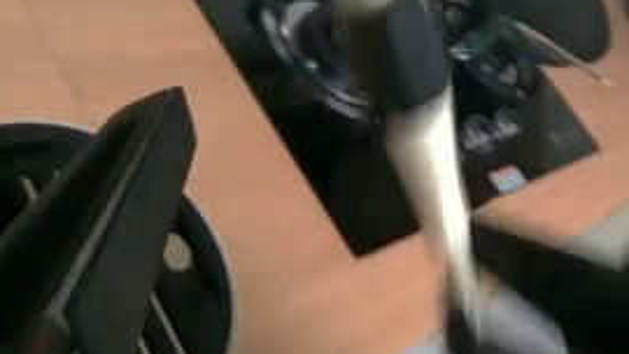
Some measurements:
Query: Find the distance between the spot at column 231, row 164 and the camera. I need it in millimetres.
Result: 711 mm
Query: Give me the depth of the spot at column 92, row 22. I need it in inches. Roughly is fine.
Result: 28 in
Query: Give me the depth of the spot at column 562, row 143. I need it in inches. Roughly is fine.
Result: 46 in
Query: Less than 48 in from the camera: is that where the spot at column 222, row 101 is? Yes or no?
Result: yes
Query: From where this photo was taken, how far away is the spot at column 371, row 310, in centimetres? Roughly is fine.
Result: 71 cm
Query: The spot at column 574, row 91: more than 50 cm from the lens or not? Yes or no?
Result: yes
